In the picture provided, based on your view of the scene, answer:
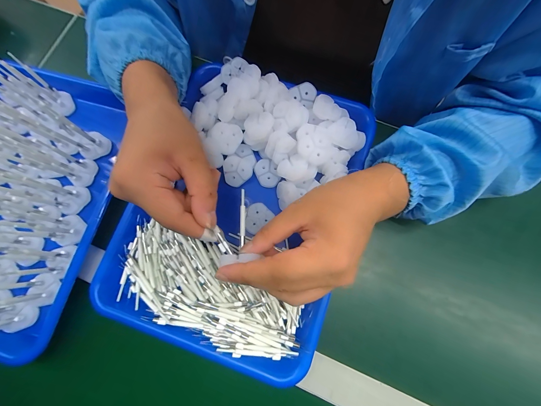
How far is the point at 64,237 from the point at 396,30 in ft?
1.36

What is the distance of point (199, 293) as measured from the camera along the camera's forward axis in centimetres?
25.6

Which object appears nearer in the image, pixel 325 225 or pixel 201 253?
pixel 325 225

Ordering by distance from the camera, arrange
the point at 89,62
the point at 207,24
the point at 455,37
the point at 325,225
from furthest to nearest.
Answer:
1. the point at 207,24
2. the point at 89,62
3. the point at 455,37
4. the point at 325,225

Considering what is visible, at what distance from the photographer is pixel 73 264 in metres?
0.26

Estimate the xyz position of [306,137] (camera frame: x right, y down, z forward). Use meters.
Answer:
(0.041, -0.074, 0.263)

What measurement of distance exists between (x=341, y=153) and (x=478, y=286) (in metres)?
0.22

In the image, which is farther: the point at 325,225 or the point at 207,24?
the point at 207,24

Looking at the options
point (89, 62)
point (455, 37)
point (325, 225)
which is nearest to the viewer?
point (325, 225)

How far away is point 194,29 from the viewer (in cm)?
30.8

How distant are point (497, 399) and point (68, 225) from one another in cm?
51.5

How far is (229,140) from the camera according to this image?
0.933 feet

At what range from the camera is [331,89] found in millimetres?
316

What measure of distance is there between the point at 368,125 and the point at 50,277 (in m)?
0.42

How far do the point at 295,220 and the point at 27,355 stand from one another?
306 mm

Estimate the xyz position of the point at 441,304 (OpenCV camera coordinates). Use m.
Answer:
(0.197, 0.116, 0.266)

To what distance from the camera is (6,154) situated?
308mm

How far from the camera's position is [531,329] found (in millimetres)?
257

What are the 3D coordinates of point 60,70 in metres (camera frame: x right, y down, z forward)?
(-0.353, -0.223, 0.389)

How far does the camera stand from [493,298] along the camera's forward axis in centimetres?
26.2

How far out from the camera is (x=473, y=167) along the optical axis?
209mm

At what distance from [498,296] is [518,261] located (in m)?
0.05

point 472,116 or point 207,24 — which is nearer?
point 472,116
